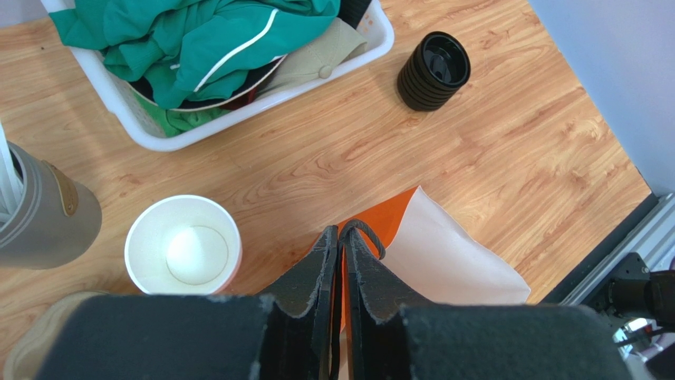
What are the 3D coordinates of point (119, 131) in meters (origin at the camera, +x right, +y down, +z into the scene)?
(-0.283, -0.079, 0.431)

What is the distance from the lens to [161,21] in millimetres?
322

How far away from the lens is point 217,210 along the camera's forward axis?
0.31 metres

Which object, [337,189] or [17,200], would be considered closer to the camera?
[17,200]

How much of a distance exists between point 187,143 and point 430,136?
0.38 meters

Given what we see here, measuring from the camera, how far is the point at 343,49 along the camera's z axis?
0.40 metres

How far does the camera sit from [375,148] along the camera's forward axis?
0.53 meters

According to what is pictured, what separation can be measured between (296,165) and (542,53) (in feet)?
1.88

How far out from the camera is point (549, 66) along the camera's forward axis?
689mm

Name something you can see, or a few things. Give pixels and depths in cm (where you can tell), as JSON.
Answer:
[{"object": "orange paper bag", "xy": [452, 266]}, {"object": "grey container", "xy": [40, 218], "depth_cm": 28.3}, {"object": "white basket", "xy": [385, 31], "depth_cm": 45.6}, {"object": "lidless paper cup", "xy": [183, 246], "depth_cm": 35.8}]

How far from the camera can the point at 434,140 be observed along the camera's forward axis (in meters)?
0.57

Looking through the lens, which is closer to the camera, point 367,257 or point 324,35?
point 367,257

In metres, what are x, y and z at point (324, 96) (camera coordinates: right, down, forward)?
(-0.027, -0.149, 0.526)

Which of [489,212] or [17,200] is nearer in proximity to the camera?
[17,200]

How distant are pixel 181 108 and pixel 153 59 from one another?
5.3 cm

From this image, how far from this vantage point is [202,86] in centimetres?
35.3

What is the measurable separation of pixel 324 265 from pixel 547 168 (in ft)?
2.15

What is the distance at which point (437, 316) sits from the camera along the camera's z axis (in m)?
0.03
